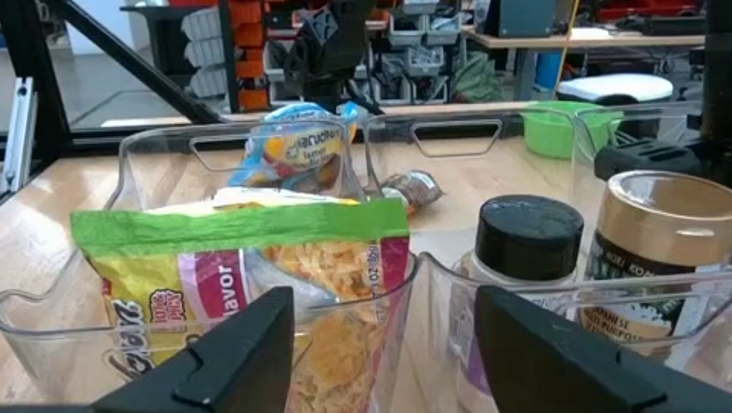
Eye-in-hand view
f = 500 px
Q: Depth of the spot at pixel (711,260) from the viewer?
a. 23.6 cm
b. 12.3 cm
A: a
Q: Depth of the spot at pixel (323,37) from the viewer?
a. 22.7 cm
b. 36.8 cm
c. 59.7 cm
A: c
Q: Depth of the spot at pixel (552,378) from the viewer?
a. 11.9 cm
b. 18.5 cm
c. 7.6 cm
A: c
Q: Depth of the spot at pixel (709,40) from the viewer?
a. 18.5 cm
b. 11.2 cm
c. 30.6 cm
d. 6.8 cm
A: c
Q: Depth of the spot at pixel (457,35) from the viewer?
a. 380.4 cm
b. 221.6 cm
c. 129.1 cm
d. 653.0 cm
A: b
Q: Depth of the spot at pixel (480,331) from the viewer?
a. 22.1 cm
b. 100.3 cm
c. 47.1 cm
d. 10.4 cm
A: d
